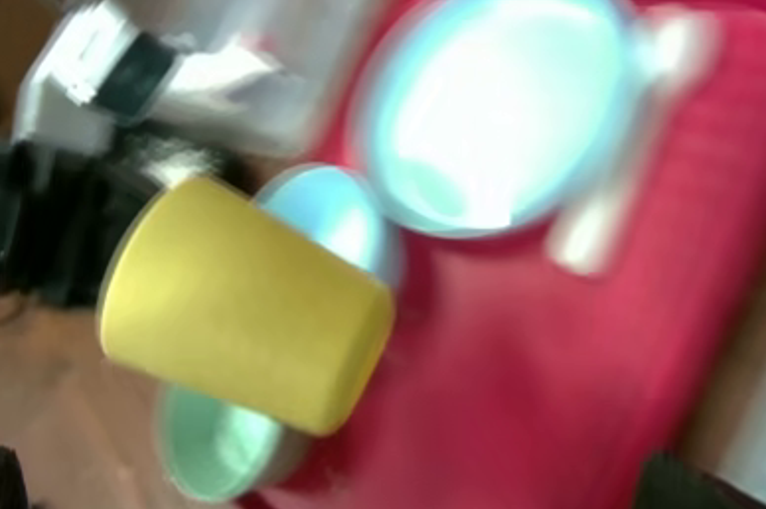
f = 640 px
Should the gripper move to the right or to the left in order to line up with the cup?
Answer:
left
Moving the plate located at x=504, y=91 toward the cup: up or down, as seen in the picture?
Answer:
down
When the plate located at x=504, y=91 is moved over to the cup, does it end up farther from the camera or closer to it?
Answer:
closer
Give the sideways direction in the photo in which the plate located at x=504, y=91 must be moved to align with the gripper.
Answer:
left
